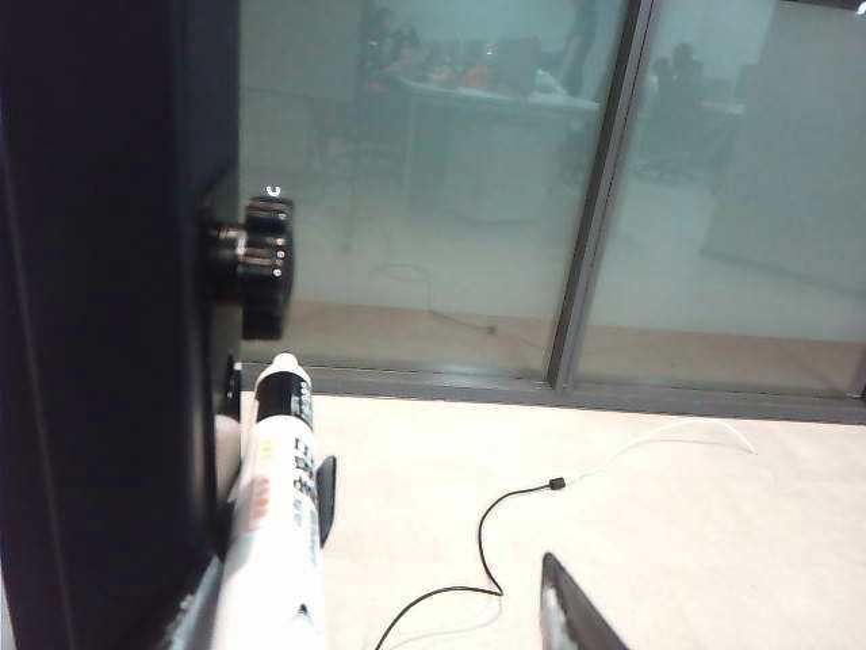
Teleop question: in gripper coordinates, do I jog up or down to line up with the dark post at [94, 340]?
up

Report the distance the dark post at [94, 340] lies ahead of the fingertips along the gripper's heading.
5mm

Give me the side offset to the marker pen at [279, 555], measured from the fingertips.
left: 17mm

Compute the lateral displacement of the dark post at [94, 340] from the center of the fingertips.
left: 37mm

